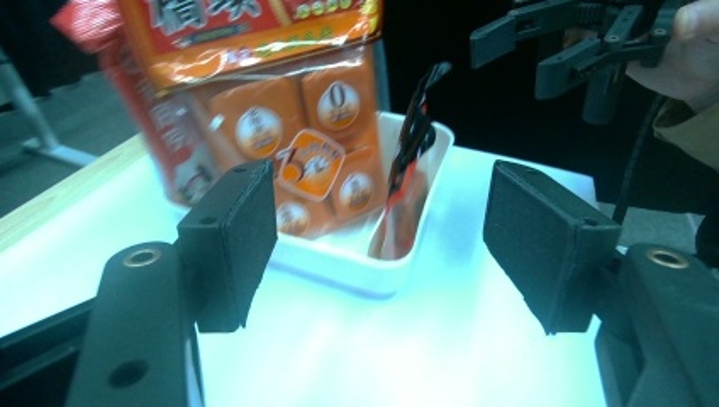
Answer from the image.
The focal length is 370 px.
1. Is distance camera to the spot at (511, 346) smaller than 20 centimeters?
No
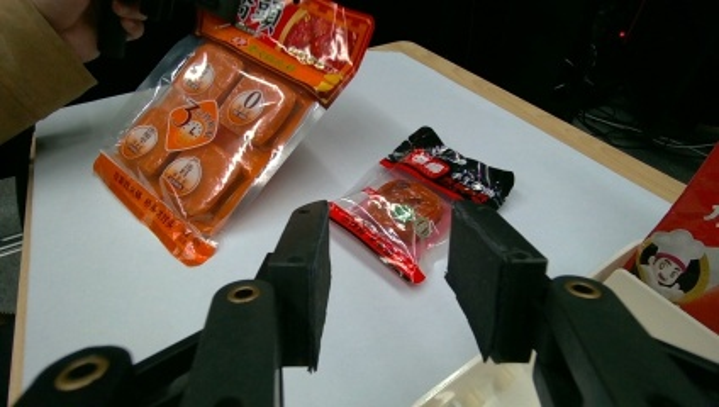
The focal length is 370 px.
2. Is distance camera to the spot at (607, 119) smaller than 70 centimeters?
No
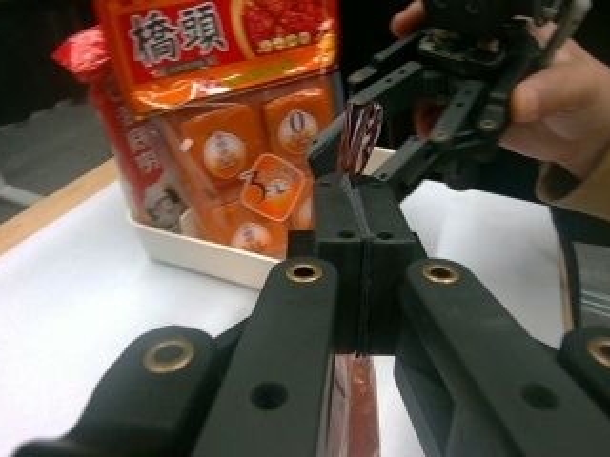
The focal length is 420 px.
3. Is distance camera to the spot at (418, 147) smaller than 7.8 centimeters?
No
